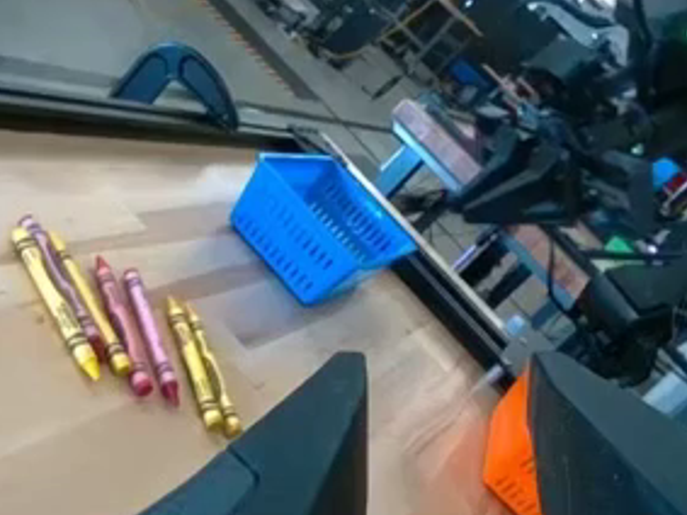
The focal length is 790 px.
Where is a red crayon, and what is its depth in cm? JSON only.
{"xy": [115, 300], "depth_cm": 39.7}
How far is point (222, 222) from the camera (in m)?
0.571
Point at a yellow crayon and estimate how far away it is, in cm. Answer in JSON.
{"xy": [23, 239], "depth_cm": 38.0}
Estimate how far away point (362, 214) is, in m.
0.676
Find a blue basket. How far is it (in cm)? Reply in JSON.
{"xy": [309, 217], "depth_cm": 54.8}
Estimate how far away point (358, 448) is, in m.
0.085
